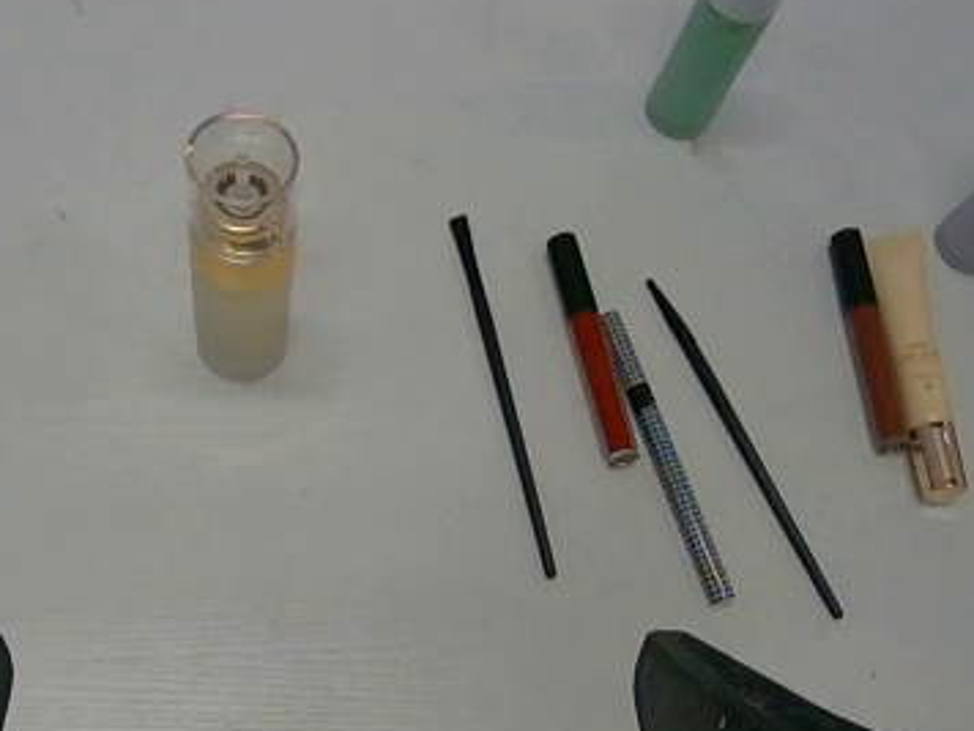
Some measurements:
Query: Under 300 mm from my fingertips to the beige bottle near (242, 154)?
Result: Yes
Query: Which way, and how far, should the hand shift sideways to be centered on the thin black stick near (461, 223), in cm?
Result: 4.7 right
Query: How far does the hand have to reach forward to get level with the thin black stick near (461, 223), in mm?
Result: 308
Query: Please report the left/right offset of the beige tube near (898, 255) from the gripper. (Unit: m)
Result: 0.240 right
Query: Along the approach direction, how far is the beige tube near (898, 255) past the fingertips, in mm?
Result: 307
